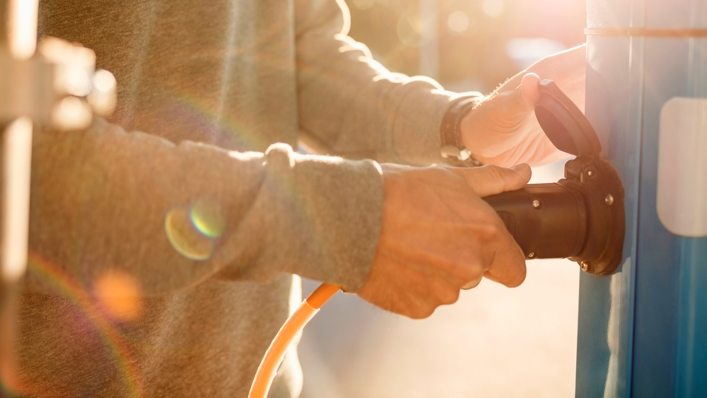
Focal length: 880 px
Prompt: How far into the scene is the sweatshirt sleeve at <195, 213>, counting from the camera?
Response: 54.7 cm

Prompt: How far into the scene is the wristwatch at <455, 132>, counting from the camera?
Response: 80.2 cm

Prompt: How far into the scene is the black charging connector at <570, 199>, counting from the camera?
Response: 61.0 cm

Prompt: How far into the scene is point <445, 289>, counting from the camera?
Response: 58.2 cm

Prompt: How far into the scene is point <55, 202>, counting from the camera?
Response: 53.2 cm

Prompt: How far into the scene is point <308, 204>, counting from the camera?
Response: 55.7 cm

